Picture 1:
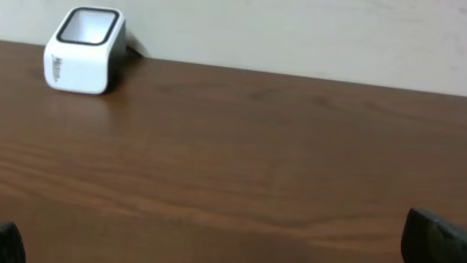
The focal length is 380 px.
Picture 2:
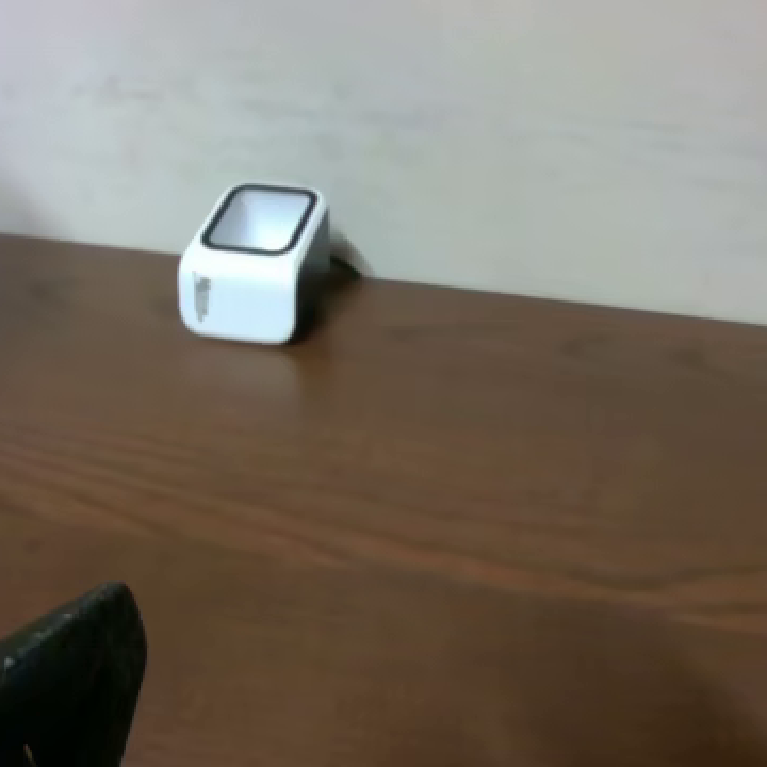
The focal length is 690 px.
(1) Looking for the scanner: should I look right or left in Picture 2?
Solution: left
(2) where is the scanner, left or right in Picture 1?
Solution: left
